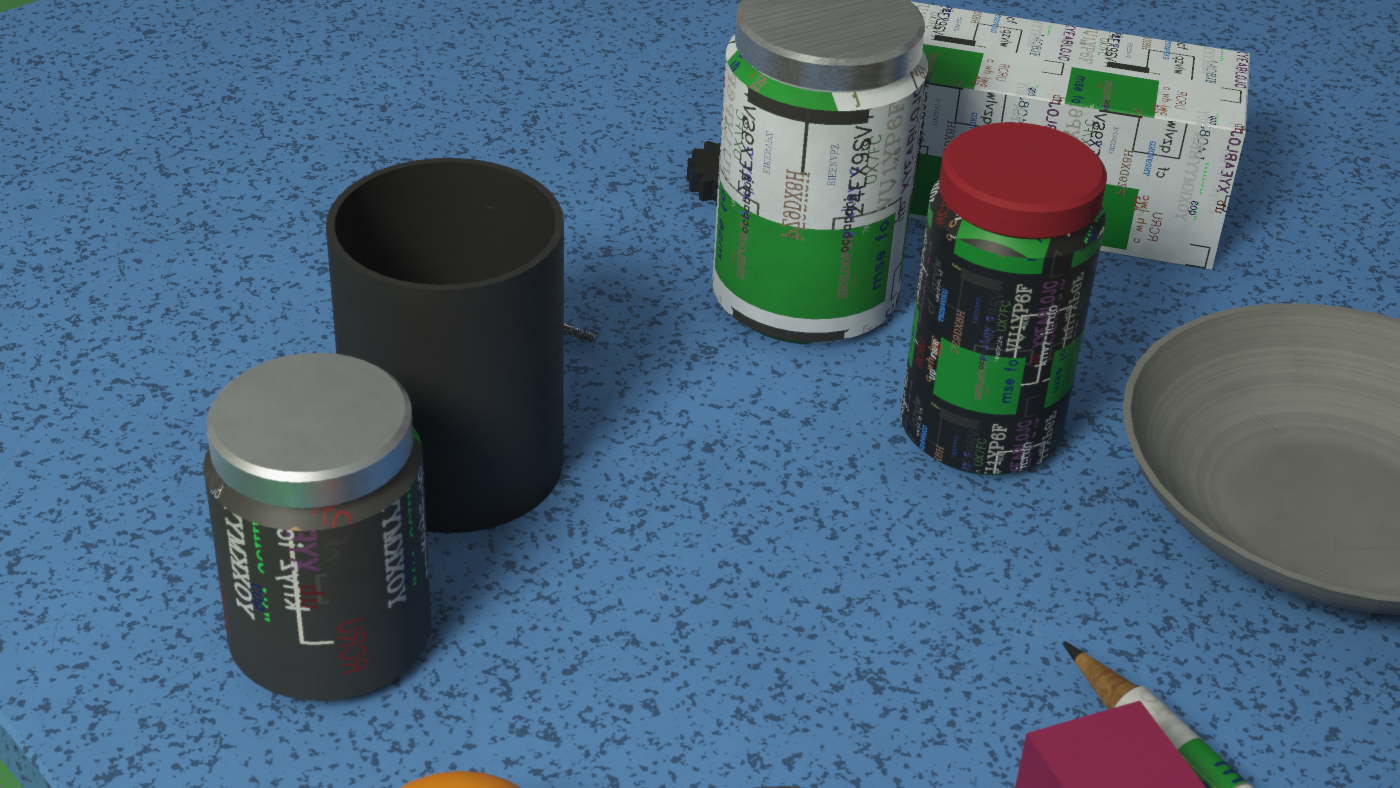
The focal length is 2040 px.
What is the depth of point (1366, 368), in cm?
83.8
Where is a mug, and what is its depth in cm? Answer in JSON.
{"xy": [460, 334], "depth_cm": 70.8}
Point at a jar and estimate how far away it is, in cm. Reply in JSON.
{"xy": [1003, 296], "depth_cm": 74.5}
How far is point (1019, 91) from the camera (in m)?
0.896
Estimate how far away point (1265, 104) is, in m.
1.045
